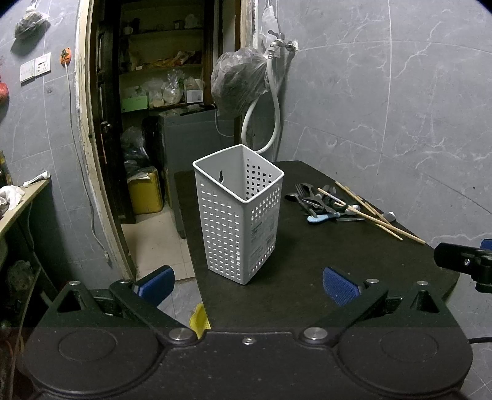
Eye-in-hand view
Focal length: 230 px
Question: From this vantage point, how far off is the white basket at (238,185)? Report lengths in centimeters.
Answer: 37.3 cm

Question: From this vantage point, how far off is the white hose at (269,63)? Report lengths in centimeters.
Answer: 73.7 cm

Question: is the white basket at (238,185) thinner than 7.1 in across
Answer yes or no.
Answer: yes

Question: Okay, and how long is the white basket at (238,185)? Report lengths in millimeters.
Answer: 200 mm

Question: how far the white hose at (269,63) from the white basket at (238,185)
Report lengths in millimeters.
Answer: 641 mm

